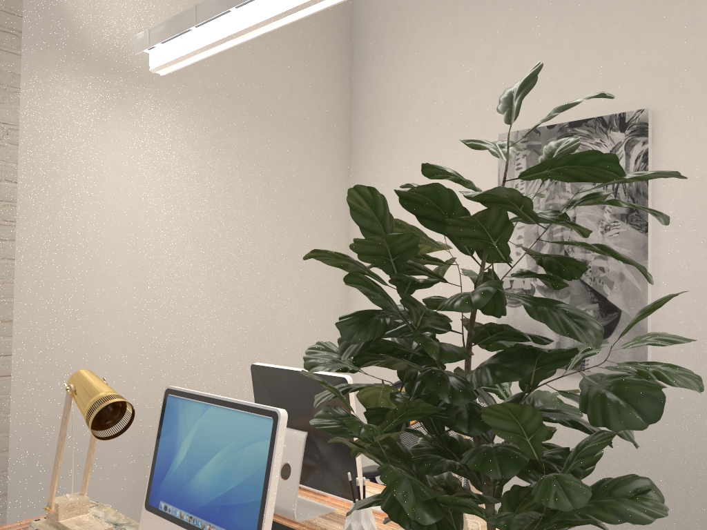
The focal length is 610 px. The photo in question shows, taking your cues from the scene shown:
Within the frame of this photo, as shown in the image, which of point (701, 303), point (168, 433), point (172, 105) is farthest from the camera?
point (172, 105)

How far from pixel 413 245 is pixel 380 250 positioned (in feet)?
0.14

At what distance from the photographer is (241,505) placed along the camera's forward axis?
139cm

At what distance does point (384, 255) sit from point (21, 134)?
2.27m

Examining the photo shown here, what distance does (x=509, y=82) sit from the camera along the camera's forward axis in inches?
126

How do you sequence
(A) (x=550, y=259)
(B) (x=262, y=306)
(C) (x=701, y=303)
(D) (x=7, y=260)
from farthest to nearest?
(B) (x=262, y=306)
(C) (x=701, y=303)
(D) (x=7, y=260)
(A) (x=550, y=259)

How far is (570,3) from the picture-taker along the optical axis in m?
2.99

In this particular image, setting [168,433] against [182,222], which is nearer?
[168,433]

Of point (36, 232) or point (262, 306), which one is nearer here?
point (36, 232)

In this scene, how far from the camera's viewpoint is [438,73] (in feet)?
11.5

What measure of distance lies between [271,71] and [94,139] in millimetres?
1159

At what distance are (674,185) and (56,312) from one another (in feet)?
8.82

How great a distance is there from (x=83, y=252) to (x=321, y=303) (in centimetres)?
148

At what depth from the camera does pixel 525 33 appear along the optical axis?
10.3ft

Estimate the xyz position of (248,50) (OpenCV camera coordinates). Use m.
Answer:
(-0.57, -1.22, 3.32)

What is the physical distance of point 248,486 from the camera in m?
1.39

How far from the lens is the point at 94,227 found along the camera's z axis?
105 inches

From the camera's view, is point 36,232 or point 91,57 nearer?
point 36,232

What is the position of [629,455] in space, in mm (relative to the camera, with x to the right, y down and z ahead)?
(1238, 814, 2747)

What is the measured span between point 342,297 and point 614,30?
2.08 m

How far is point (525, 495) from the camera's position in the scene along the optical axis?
2.42ft

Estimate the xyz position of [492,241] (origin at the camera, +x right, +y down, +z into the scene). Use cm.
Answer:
(17, -4, 73)

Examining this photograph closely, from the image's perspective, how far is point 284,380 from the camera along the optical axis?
2.12 m
